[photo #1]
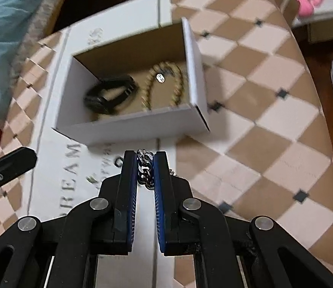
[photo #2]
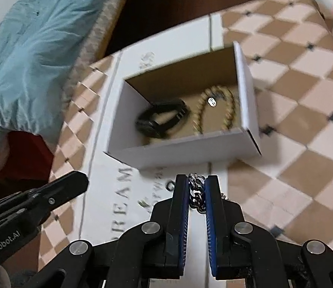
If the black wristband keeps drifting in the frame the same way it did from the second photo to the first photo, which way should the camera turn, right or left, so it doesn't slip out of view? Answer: Left.
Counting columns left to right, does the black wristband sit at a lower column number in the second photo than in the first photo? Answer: No.
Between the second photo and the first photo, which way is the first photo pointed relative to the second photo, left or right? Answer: Right.
